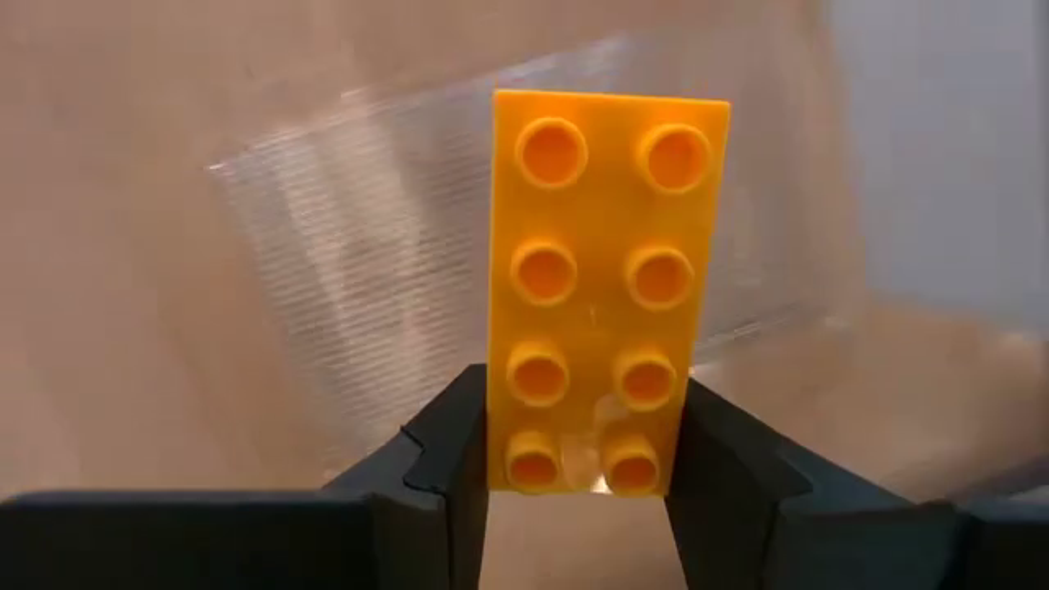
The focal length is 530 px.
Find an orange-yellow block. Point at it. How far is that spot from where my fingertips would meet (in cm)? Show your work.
Where the fingertips would meet: pixel (578, 393), depth ~ 11.0 cm
Orange-yellow block: pixel (607, 161), depth ~ 7.2 cm
Ahead = object depth - fingertip depth = 7.2 - 11.0 = -3.8 cm
Right of the fingertips ~ 0.0 cm
Down from the fingertips ~ -3.8 cm
Total distance = sqrt(ahead**2 + right**2 + down**2) = sqrt((-3.8)**2 + 0.0**2 + (-3.8)**2) = 5.4 cm
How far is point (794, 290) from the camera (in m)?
0.204
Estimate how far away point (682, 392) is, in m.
0.081
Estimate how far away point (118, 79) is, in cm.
16.7
